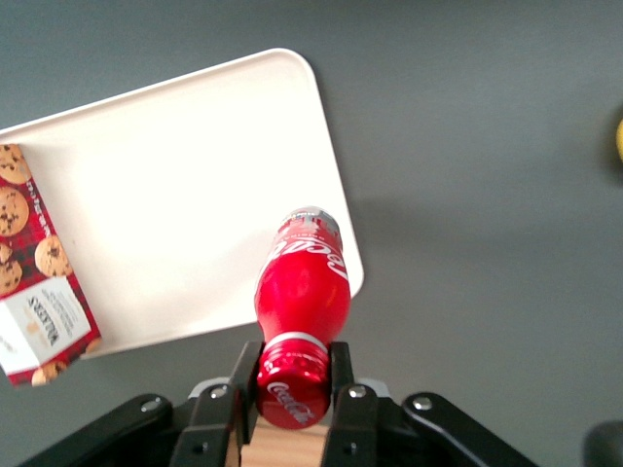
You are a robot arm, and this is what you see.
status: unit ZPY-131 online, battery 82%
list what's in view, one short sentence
A red Coca-Cola bottle between black gripper fingers, a pale tray, a red cookie box, part of something yellow and a dark rounded object on a grey surface.
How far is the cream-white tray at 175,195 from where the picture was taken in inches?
approximately 15.6 in
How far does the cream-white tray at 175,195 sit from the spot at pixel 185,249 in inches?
approximately 2.4 in
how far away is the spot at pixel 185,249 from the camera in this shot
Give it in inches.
approximately 16.2 in
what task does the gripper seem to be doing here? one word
Grasping
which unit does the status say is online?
The unit online is ZPY-131.
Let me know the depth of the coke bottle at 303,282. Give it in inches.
approximately 6.3 in
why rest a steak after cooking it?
So it keeps its juices
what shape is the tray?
Rectangular with rounded corners
